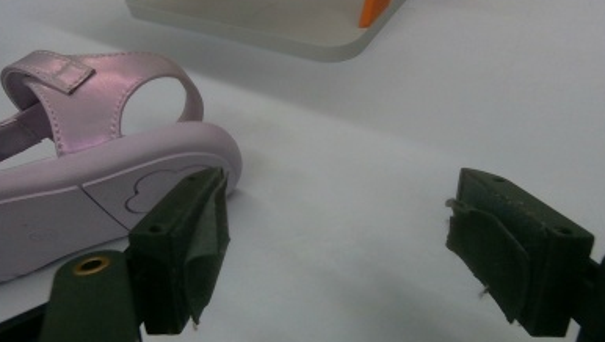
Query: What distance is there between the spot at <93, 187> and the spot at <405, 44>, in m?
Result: approx. 0.207 meters
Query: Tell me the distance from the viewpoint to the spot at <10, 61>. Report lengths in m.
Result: approx. 0.286 meters
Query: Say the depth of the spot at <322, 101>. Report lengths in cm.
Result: approx. 20.7 centimeters
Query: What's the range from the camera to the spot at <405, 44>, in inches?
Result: approx. 9.2 inches
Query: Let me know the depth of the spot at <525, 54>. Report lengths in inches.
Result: approx. 8.3 inches
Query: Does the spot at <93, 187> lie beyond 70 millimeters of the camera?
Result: yes
